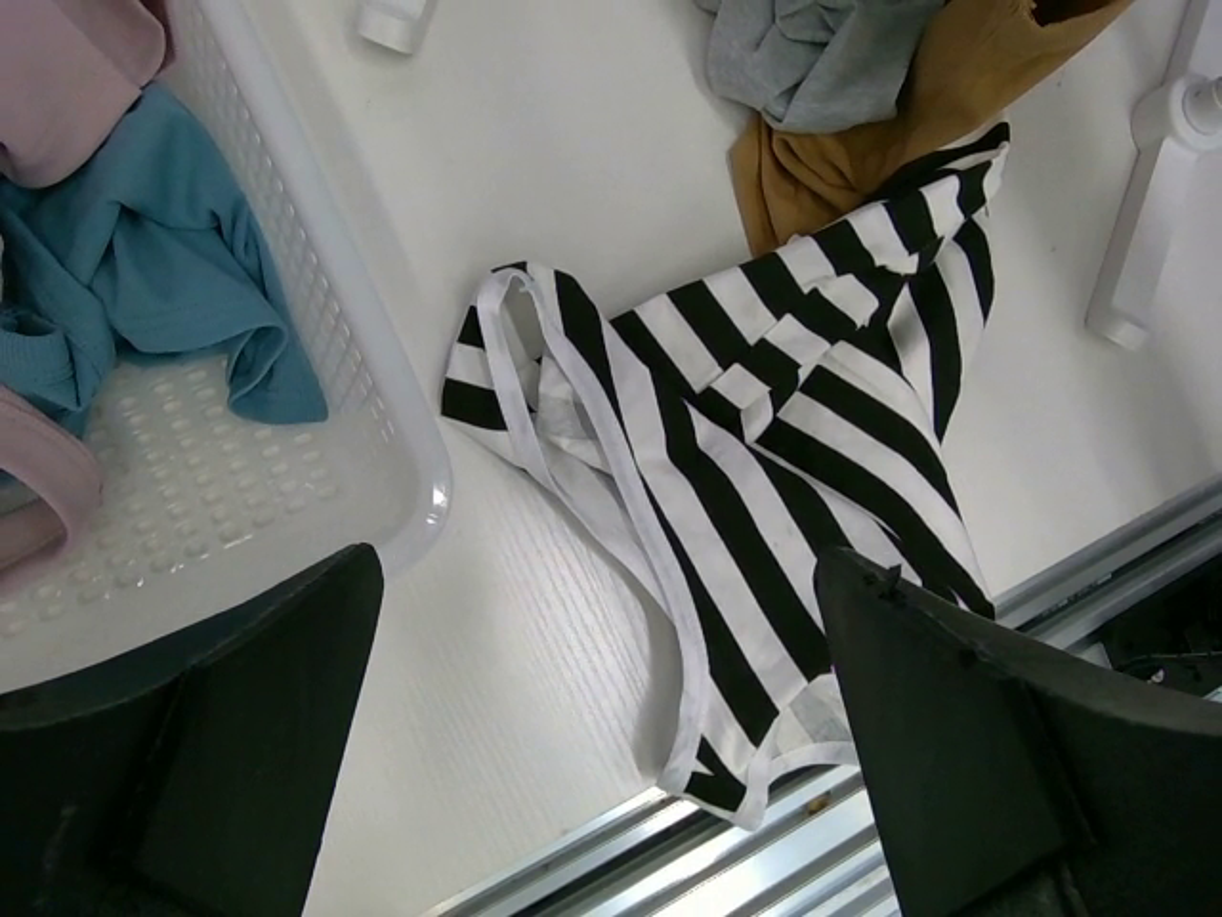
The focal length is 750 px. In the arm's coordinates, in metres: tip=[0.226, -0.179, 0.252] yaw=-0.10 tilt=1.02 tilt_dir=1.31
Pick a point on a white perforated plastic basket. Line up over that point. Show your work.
White perforated plastic basket: at (226, 505)
Going straight down, the gripper lands at: (488, 564)
Gap right in the picture ≈ -0.125 m
Gap up in the picture ≈ 0.026 m
Picture right, in the arm's axes = (cos(yaw), sin(yaw)) = (cos(-0.10), sin(-0.10)) = (0.995, -0.100)
Picture up, in the arm's axes = (-sin(yaw), cos(yaw)) = (0.100, 0.995)
Move = gap right × picture right + gap up × picture up = -0.125 × (0.995, -0.100) + 0.026 × (0.100, 0.995) = (-0.122, 0.038) m
New position = tip + move = (0.226, -0.179) + (-0.122, 0.038) = (0.104, -0.141) m
Distance to move = √((-0.122)² + 0.038²) = 0.128 m
Lined up before moving (within 0.02 m)? 0.128 ≥ 0.02, so no
